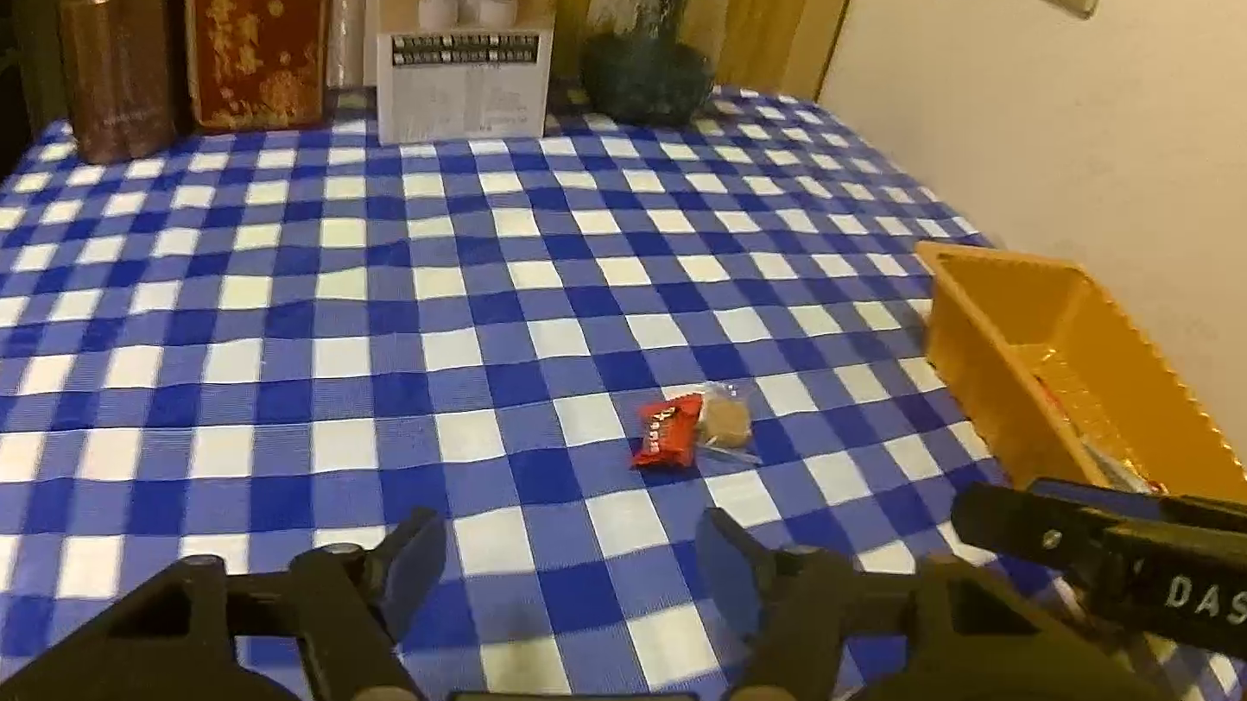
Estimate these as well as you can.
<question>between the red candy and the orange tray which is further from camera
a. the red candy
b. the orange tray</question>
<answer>b. the orange tray</answer>
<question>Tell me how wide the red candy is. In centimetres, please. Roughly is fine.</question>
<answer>2 cm</answer>
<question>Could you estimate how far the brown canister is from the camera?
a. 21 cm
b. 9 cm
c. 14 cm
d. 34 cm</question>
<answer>d. 34 cm</answer>
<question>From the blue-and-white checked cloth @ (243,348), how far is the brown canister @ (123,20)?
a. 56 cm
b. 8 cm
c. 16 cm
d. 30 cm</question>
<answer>d. 30 cm</answer>
